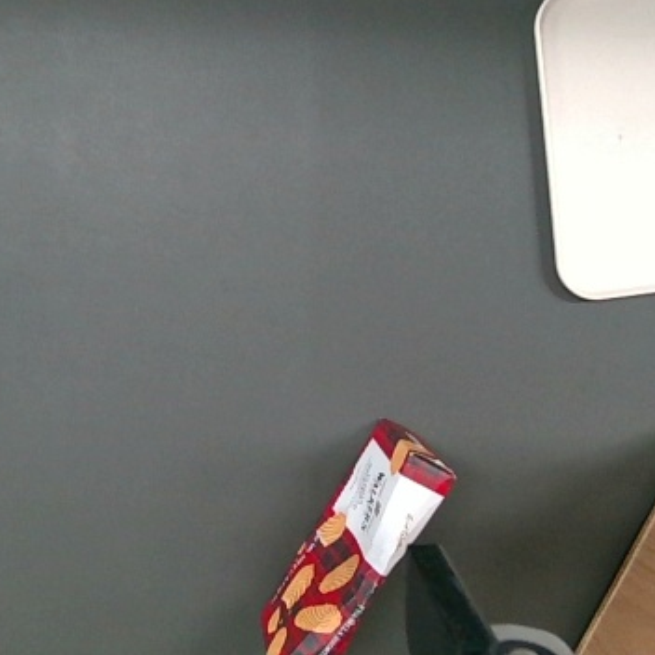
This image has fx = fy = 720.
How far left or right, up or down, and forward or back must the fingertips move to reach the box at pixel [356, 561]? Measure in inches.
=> Along the gripper's own axes, the box at pixel [356, 561] is offset from the fingertips by 4.0in to the right, 7.8in down and 14.7in forward.
